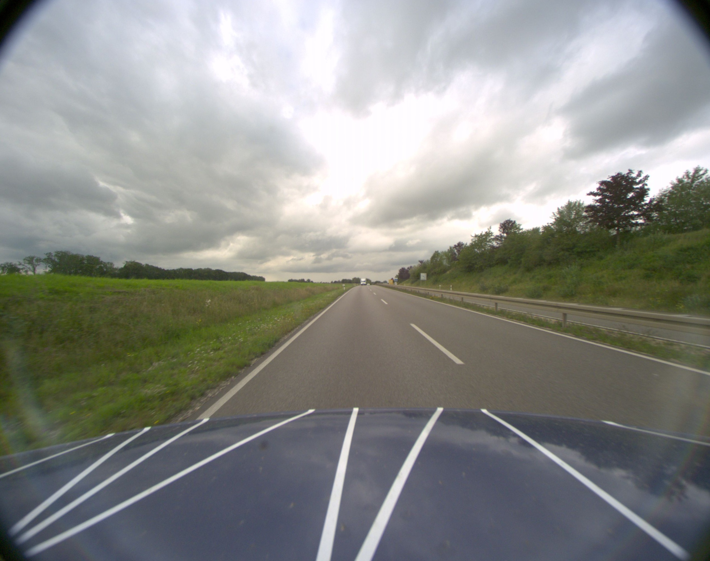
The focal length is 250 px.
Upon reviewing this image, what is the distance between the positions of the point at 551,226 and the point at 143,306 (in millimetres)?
42584

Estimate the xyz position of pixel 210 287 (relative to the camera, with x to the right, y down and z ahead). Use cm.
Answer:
(-823, 22, 1405)

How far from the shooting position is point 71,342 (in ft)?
17.5

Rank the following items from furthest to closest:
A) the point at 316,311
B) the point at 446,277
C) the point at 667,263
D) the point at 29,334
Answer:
the point at 446,277 > the point at 667,263 > the point at 316,311 > the point at 29,334

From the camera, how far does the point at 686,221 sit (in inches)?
1031

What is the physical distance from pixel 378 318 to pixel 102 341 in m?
8.34

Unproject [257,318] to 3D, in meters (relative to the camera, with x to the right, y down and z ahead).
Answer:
(-4.86, 1.71, 12.18)

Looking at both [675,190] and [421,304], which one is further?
[675,190]

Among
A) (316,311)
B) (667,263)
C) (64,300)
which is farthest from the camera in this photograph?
(667,263)

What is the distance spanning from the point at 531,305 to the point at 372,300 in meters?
11.7

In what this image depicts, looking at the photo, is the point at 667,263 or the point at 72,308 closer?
the point at 72,308

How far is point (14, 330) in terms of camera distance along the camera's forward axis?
191 inches

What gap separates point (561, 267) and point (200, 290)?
35.9m

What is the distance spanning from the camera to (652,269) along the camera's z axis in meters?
19.2

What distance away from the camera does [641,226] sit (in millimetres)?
29352

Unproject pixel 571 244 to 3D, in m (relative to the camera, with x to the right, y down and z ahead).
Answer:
(24.76, -4.50, 28.74)

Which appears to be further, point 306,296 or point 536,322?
point 306,296

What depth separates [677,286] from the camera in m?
16.1

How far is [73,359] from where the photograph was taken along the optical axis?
16.7 ft

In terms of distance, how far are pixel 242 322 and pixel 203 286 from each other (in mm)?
4536

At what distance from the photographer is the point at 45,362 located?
15.3ft

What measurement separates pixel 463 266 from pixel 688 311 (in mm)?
46506

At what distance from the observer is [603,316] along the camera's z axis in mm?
6353
